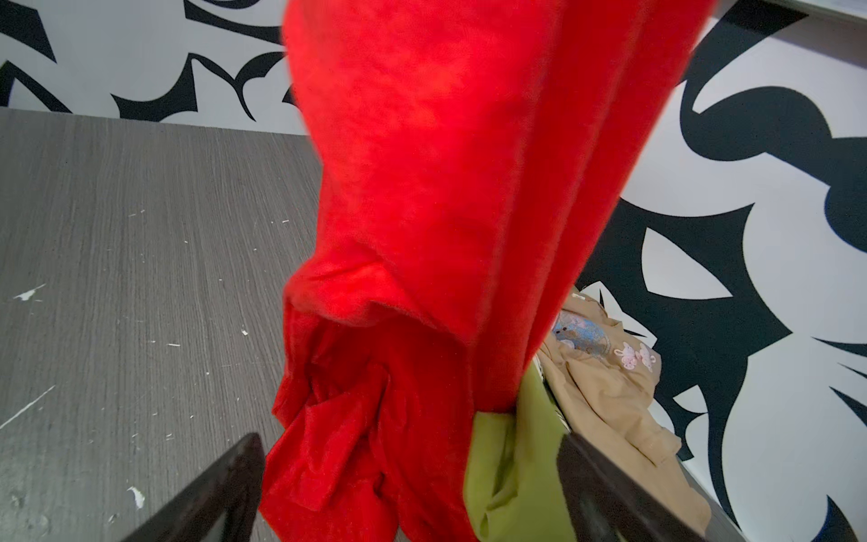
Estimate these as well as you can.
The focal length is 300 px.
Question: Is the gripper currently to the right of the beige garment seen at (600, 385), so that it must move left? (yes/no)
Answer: no

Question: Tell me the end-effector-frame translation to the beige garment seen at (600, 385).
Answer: 214 millimeters right / 172 millimeters down / 189 millimeters forward

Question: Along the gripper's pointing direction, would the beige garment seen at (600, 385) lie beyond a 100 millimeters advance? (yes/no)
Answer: yes

